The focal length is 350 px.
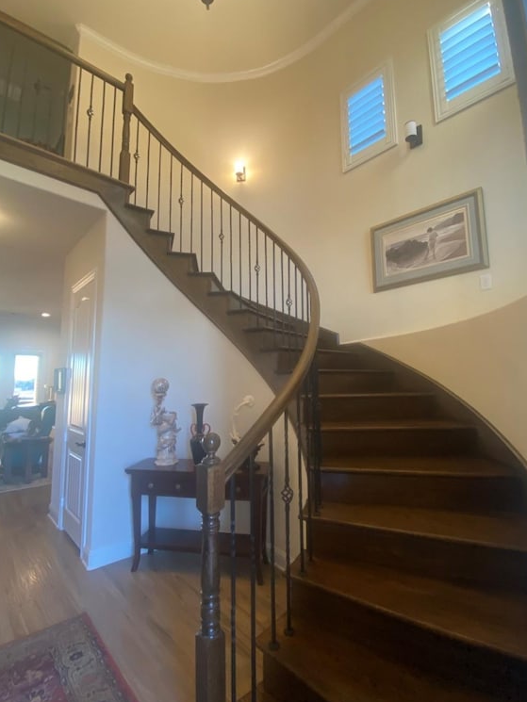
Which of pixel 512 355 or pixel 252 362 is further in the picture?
pixel 252 362

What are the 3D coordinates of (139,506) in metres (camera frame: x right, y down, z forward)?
(-0.95, 1.19, 2.67)

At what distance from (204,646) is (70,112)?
4693 millimetres

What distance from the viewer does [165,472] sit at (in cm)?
260

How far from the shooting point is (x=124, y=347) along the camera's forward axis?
284 centimetres

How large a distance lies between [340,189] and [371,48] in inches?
57.0

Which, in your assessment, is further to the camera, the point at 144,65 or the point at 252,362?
the point at 144,65

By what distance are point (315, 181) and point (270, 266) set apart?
1.10m

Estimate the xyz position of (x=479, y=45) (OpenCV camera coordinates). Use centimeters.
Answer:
(179, -253, 286)

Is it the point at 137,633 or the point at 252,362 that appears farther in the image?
the point at 252,362

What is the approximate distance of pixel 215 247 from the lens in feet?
13.9

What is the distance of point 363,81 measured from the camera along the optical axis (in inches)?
144

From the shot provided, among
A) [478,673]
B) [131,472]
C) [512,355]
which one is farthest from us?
[131,472]

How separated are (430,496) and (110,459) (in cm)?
227

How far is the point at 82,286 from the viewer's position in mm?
3283

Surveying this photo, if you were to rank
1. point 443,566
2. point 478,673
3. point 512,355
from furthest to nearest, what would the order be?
point 512,355 → point 443,566 → point 478,673

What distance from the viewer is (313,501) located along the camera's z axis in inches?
74.2

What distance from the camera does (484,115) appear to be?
2.76 metres

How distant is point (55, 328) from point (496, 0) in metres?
10.3

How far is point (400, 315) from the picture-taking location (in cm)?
319

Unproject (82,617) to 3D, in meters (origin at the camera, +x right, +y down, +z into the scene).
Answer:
(-1.08, 1.59, 2.08)

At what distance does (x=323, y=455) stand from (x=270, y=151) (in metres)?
3.88

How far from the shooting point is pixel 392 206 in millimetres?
3332
